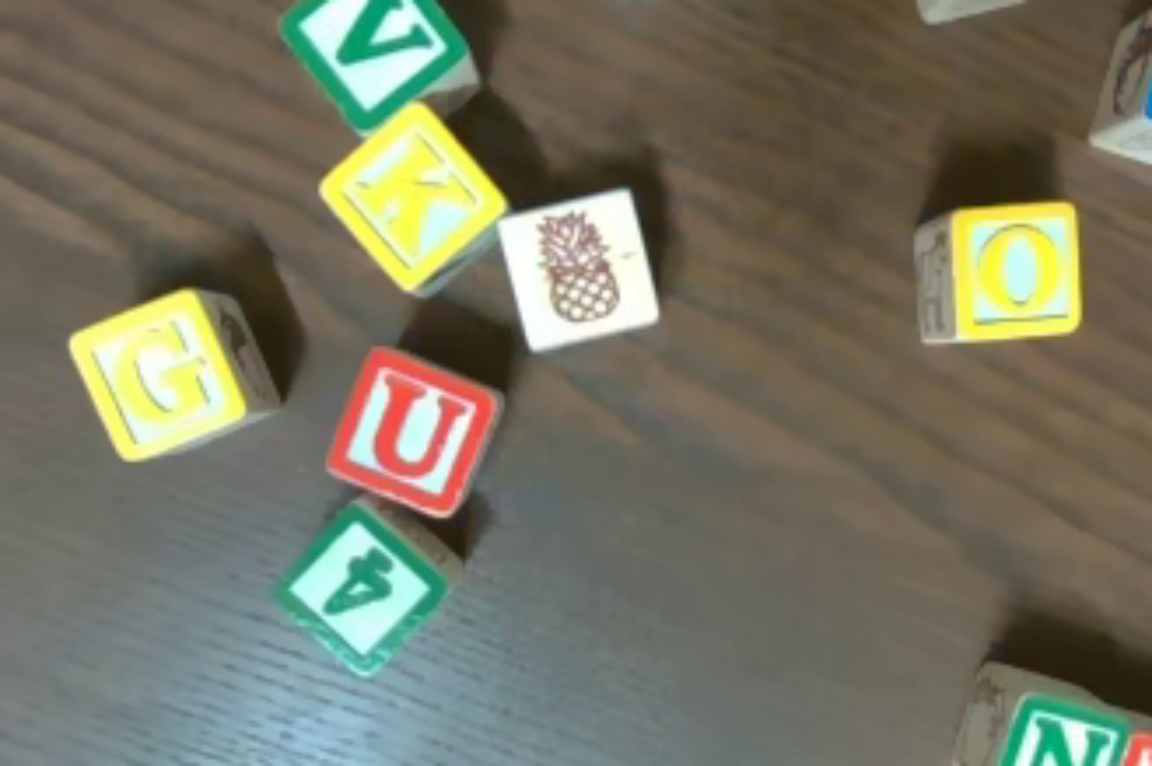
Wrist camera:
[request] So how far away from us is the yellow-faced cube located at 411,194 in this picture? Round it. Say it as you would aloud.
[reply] twenty-five centimetres
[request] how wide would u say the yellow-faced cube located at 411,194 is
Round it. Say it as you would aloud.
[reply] three centimetres
